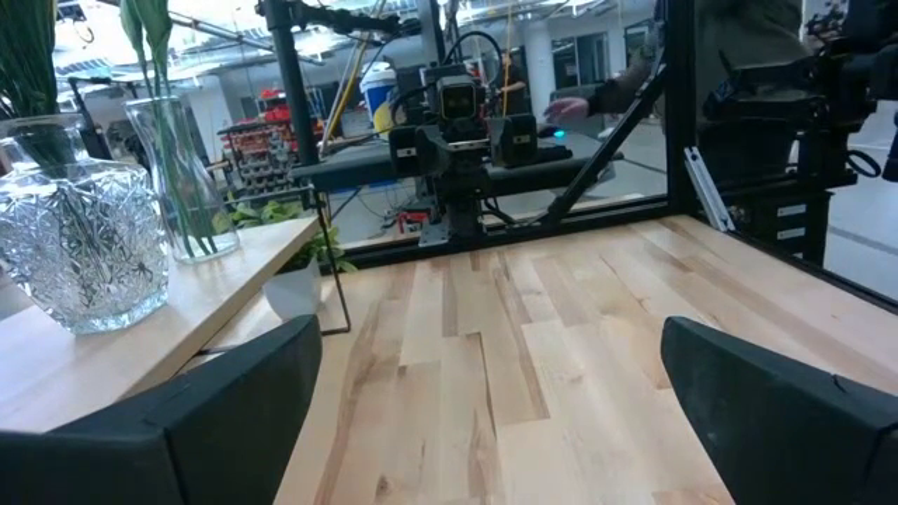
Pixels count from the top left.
[request] The vase @ (82, 236): nearer than 40 centimetres to the end effector's fingertips?
[reply] yes
